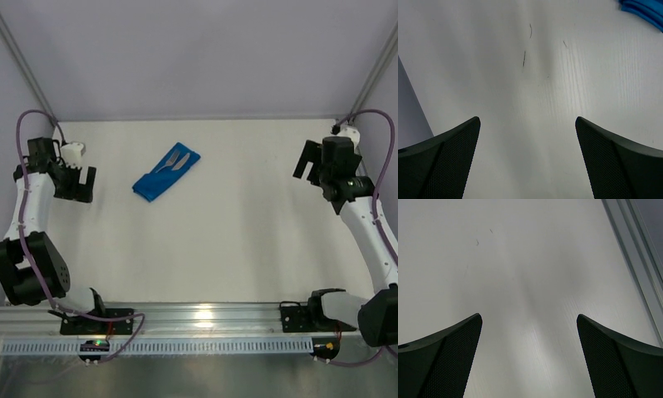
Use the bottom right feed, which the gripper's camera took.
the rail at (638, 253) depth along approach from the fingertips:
21.1 cm.
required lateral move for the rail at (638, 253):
Right.
